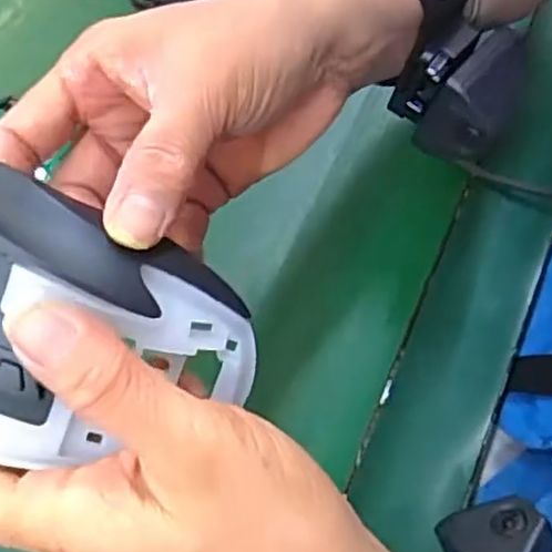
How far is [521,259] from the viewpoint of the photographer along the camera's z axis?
0.391 metres

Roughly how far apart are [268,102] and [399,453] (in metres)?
0.193

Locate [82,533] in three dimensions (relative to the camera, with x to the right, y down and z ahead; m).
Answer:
(-0.047, 0.062, 0.179)

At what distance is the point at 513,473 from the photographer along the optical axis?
403 mm

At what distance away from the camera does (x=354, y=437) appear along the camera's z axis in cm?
36.0

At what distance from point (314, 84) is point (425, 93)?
2.88 inches

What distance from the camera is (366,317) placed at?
389 mm

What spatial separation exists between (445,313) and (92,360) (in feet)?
0.805

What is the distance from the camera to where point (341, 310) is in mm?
392

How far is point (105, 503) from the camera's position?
0.180 meters

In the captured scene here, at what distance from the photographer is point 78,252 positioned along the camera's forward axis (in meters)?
0.194

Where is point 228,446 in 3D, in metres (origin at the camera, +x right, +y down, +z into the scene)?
(-0.012, 0.041, 0.180)

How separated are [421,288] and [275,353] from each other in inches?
3.38

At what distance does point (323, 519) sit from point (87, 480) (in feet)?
0.195

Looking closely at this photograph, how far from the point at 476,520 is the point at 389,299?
160mm

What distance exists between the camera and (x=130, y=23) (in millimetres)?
228

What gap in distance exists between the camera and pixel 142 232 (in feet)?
0.659

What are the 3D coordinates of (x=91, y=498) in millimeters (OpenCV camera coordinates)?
(-46, 54, 182)
